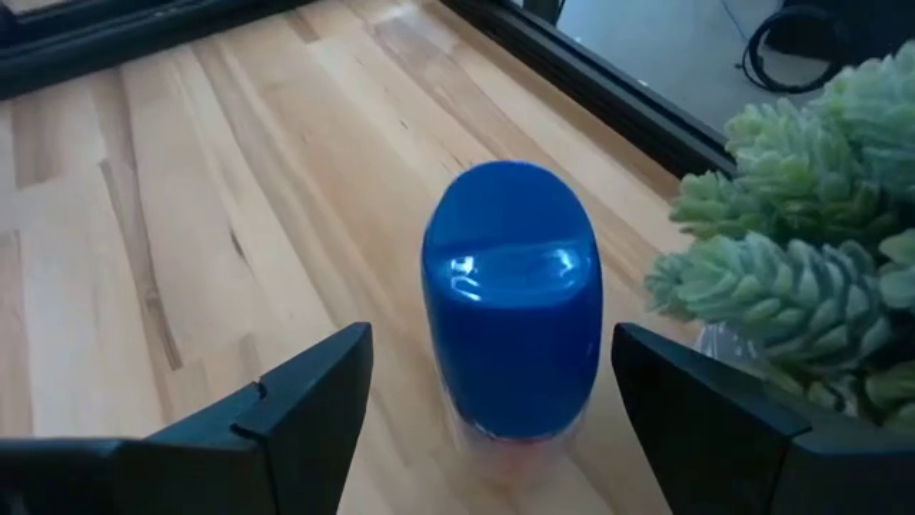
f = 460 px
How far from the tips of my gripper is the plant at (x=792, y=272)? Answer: 6.0 centimetres
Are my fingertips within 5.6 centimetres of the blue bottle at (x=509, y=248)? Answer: yep
